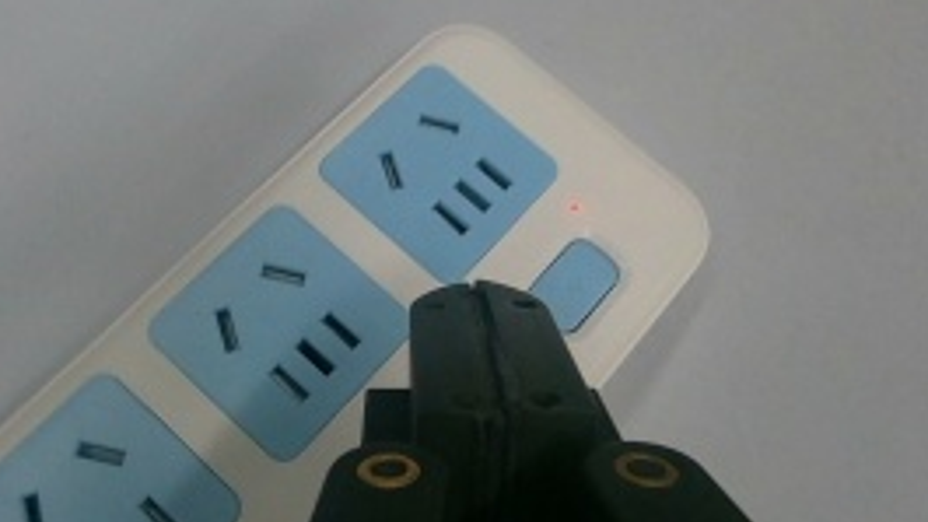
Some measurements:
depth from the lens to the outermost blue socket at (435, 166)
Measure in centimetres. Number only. 14.4
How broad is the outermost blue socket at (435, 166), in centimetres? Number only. 3.4
